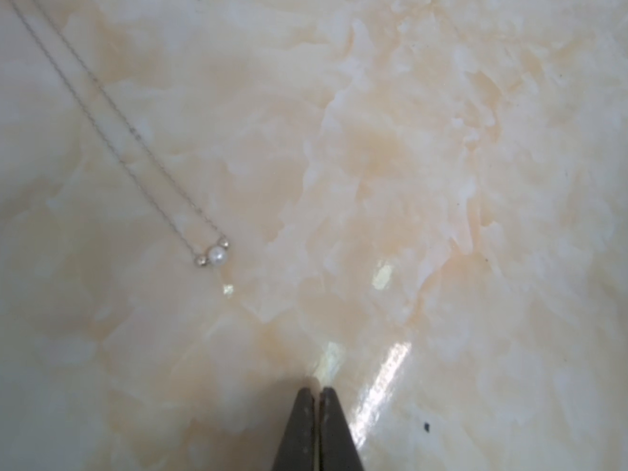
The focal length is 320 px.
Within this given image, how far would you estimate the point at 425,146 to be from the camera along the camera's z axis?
0.426 ft

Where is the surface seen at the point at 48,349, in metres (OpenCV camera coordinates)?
(-0.075, 0.030, 0.092)

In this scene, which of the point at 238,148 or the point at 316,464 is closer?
the point at 316,464

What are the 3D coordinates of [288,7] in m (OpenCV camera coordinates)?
(-0.011, -0.090, 0.132)

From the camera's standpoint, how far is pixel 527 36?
0.521ft

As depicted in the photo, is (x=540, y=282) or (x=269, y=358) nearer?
(x=269, y=358)

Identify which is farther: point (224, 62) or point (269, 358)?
point (224, 62)

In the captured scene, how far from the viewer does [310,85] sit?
0.127m

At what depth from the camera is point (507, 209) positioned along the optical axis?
130 millimetres

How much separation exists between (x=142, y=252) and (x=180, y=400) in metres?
0.043

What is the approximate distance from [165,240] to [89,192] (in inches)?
1.14

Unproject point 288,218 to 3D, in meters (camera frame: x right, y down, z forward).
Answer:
(-0.009, -0.006, 0.112)

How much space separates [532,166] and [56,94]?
0.188 m

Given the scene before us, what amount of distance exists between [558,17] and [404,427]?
0.681 feet

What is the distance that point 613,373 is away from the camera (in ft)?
0.397

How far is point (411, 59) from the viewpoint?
0.459ft

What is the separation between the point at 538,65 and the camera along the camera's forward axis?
0.511 feet

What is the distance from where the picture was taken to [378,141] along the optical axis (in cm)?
12.6

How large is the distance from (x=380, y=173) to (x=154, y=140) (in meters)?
0.082

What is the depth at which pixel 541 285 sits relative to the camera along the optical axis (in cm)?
12.4

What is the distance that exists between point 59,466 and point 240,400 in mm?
47
